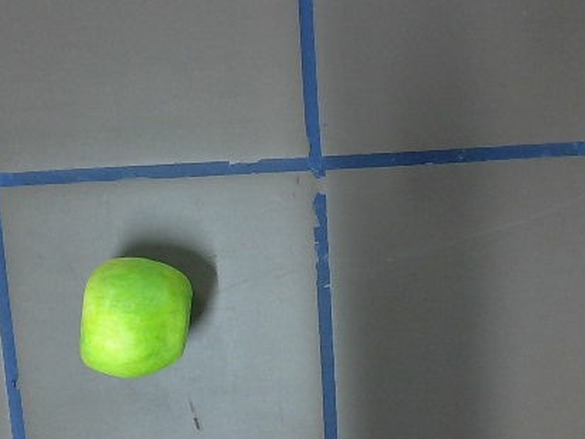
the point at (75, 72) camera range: 472 millimetres
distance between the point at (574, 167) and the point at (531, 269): 79 millimetres
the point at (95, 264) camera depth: 491 millimetres
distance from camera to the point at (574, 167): 467 millimetres
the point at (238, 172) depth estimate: 477 millimetres
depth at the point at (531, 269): 477 millimetres
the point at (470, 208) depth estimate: 473 millimetres
